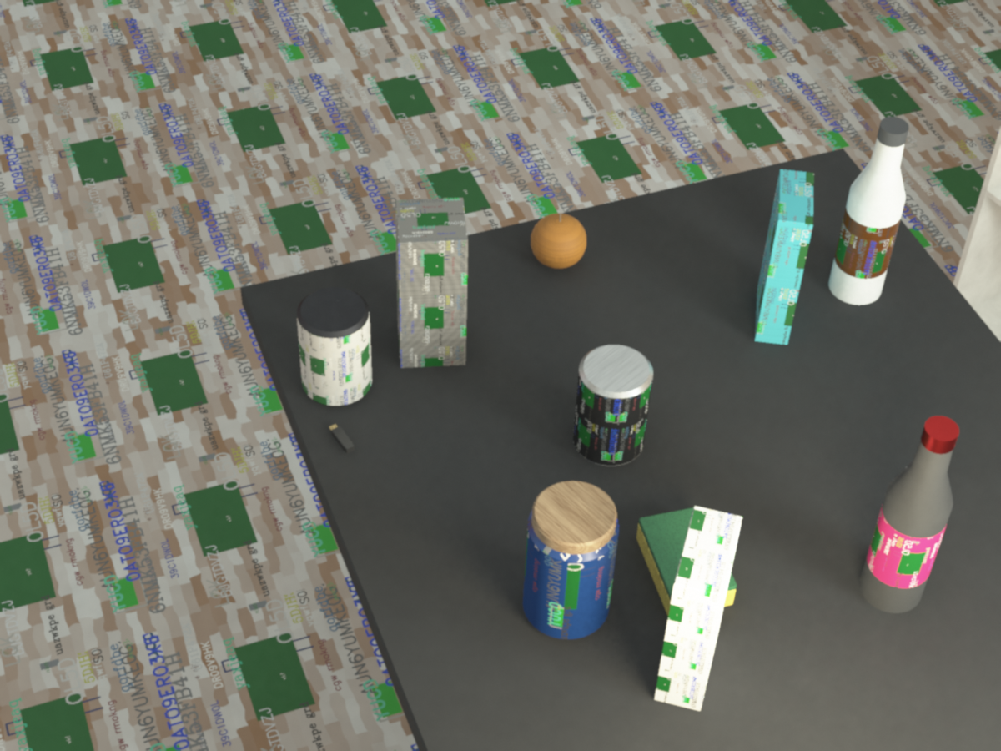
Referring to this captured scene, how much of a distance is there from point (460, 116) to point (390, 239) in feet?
1.197

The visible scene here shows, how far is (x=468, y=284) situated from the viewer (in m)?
1.930

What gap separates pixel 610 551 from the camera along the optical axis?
151.8 centimetres

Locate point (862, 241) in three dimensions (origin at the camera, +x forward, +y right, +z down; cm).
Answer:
(185.9, 39.6, -14.6)

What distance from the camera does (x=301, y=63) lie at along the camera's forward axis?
3251 mm

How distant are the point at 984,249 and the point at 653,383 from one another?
1.090 metres

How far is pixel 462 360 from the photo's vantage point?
183.4cm

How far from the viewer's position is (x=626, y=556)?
1666 millimetres

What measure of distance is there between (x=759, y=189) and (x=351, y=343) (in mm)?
604

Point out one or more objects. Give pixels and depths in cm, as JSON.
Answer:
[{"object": "can", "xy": [612, 405], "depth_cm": 167.5}, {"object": "box", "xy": [784, 256], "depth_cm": 178.5}]

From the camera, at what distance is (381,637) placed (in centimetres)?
159.3

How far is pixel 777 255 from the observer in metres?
1.786

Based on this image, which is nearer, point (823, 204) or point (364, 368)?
point (364, 368)

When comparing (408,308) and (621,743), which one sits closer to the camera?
(621,743)

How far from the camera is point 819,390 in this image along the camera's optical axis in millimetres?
1829

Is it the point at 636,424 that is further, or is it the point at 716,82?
the point at 716,82

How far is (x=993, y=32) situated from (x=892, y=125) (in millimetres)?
1761

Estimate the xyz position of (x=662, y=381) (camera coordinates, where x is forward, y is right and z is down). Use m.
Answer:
(1.832, 0.175, 0.007)
